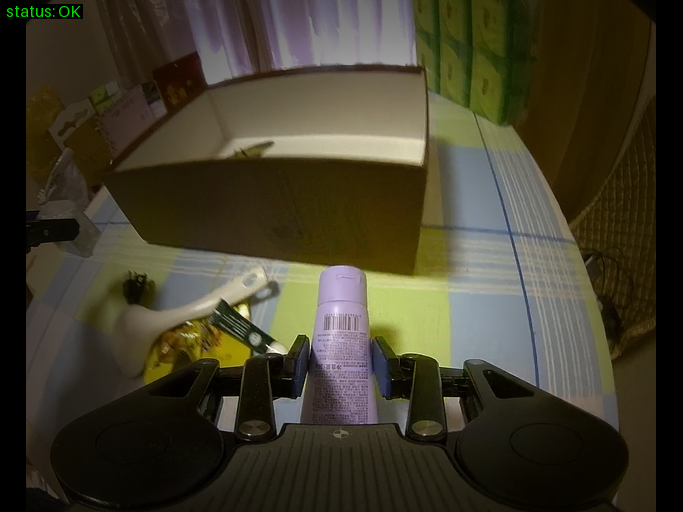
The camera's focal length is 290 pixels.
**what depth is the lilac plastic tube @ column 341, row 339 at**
13.2cm

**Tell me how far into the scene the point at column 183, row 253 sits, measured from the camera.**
31.6cm

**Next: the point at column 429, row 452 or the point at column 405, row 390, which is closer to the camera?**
The point at column 429, row 452

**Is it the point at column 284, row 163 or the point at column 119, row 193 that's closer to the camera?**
The point at column 284, row 163

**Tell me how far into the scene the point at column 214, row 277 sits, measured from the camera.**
28.8cm

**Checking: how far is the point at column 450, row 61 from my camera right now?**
42.2cm

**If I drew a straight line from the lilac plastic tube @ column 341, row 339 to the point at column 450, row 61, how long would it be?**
56.0cm

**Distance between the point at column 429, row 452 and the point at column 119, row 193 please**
36.6cm

